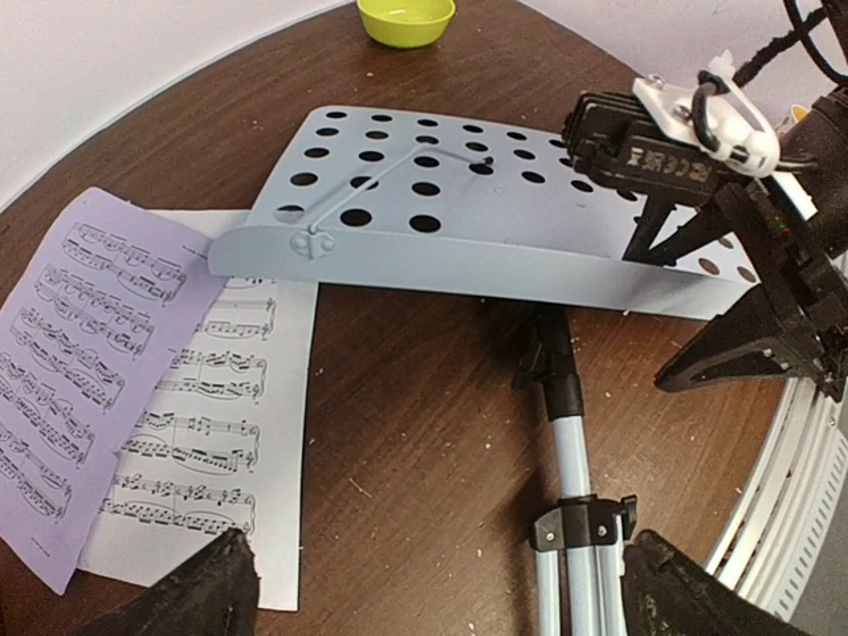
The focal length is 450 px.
Q: Lateral offset, tool tip to the lavender music sheet seen at column 115, row 290?
[A] 262 millimetres to the left
[B] 262 millimetres to the right
A: A
Q: Question for the scene: gripper goes 400 millimetres ahead in its facing direction — is the lavender music sheet seen at column 115, row 290 still beyond it?
[A] No
[B] Yes
A: A
